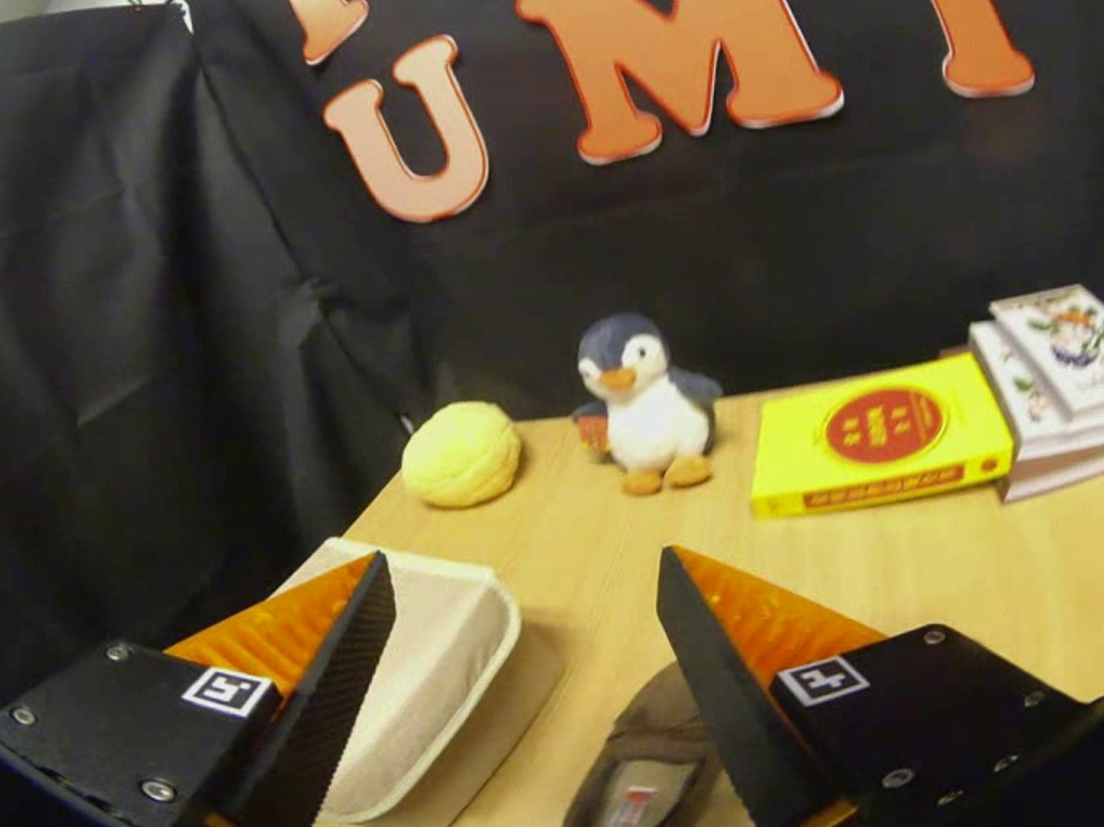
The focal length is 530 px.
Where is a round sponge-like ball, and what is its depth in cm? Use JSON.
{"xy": [463, 453], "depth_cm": 64.5}
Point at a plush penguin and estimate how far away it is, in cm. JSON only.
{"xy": [656, 413], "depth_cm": 57.2}
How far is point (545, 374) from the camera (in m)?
0.983
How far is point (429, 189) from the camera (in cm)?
87.5
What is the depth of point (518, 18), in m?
0.632
